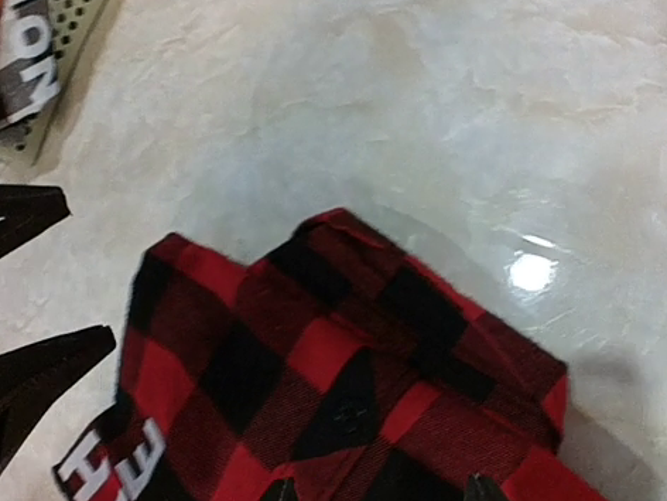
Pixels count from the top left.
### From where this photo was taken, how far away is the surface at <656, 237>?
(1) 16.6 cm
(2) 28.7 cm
1

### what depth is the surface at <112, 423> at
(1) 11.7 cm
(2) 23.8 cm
2

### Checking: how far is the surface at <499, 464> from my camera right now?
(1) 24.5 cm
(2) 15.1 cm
2

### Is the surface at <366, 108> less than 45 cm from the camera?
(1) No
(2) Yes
2

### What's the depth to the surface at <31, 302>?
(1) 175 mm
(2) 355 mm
2

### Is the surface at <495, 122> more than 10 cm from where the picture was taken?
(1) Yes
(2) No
1

